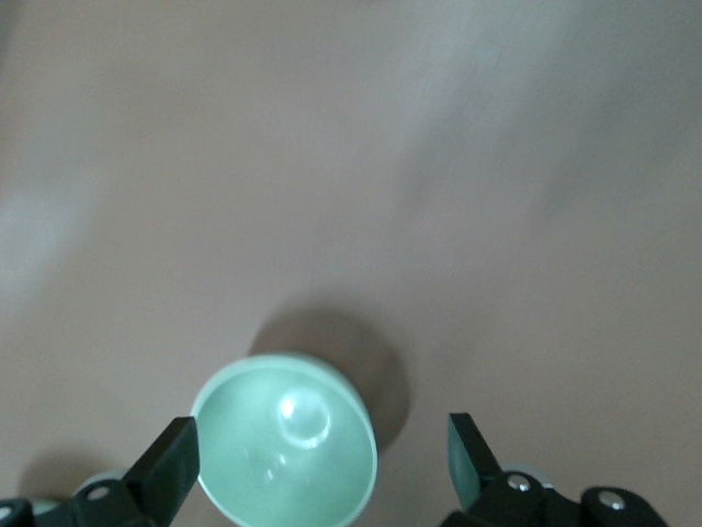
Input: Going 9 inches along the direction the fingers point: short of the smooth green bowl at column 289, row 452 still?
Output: No.
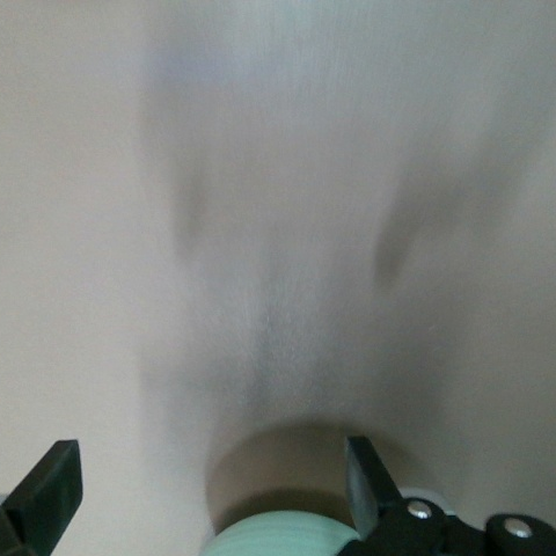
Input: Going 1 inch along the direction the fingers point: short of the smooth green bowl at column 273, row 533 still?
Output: Yes.
